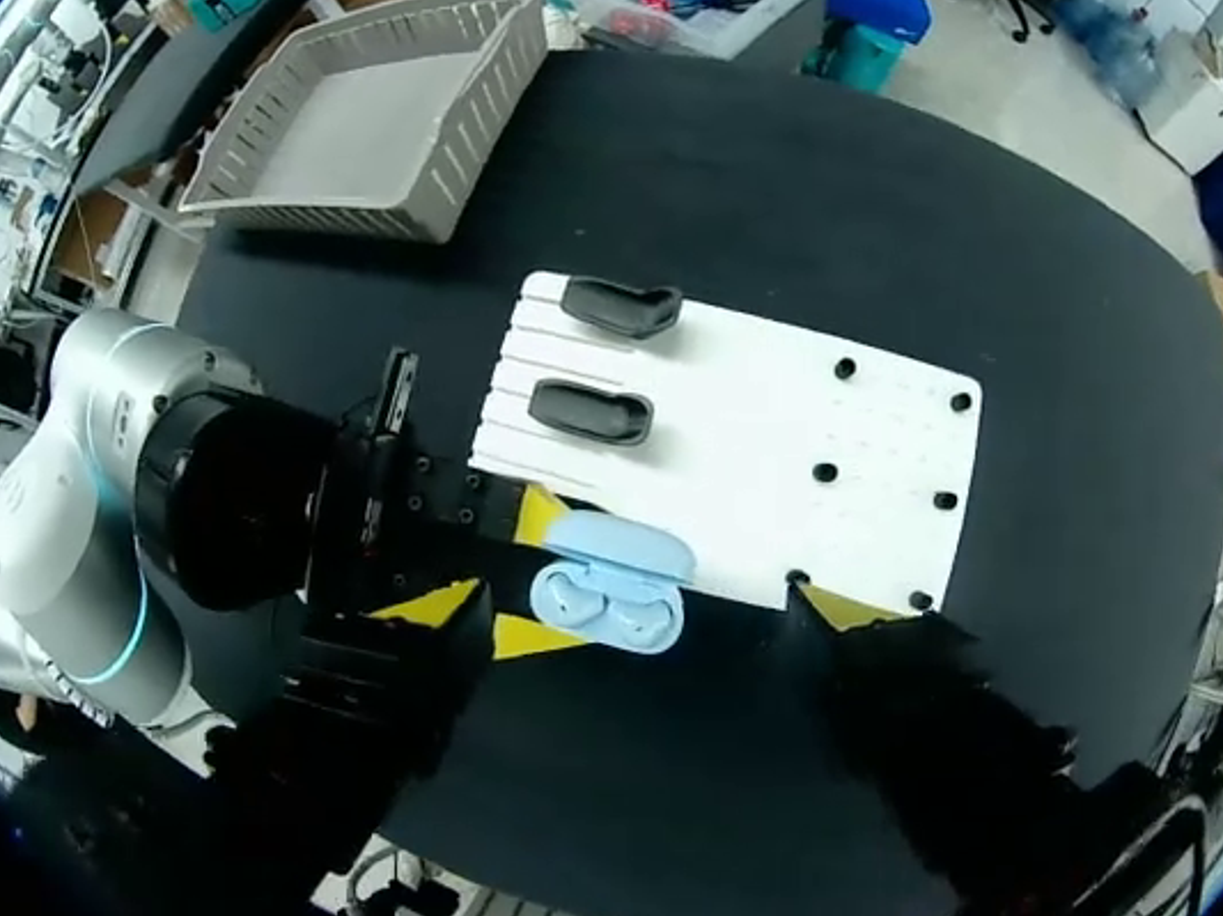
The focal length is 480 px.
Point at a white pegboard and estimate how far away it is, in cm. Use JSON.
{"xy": [753, 407], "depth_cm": 26.7}
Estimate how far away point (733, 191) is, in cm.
29.9
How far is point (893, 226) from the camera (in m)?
0.28
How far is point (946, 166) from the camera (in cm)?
28.8
